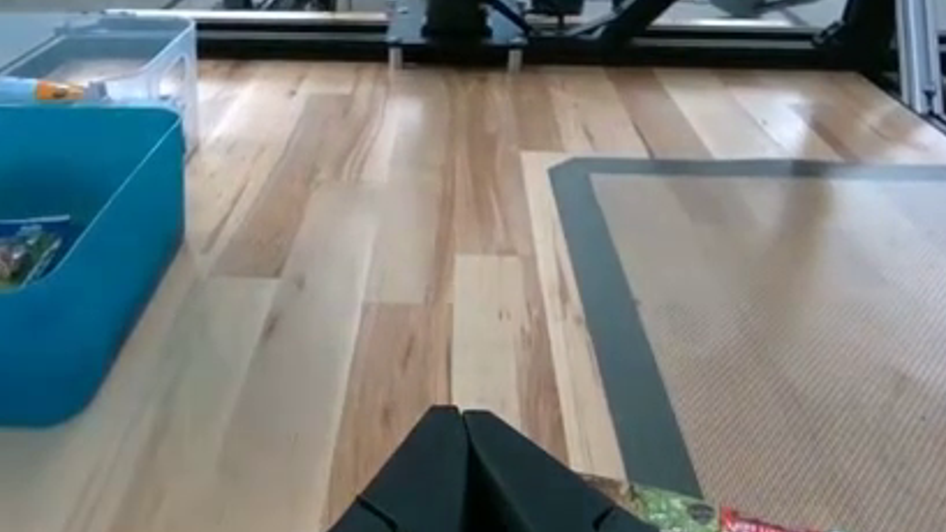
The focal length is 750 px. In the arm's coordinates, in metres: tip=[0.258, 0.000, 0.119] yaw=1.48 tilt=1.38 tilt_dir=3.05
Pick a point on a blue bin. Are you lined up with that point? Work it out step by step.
Blue bin: pixel (5, 255)
Going straight down, the gripper lands: below the picture
Gap right in the picture ~ -0.217 m
Gap up in the picture ~ 0.263 m
Picture right, in the arm's axes = (cos(yaw), sin(yaw)) = (cos(1.48), sin(1.48)) = (0.091, 0.996)
Picture up, in the arm's axes = (-sin(yaw), cos(yaw)) = (-0.996, 0.091)
Move = gap right * picture right + gap up * picture up = -0.217 * (0.091, 0.996) + 0.263 * (-0.996, 0.091) = (-0.282, -0.192) m
Goal = tip + move = (0.258, 0.000) + (-0.282, -0.192) = (-0.024, -0.192) m
Distance to move = sqrt((-0.282)**2 + (-0.192)**2) = 0.341 m
Lined up (within 0.02 m)? 0.341 >= 0.02, so no
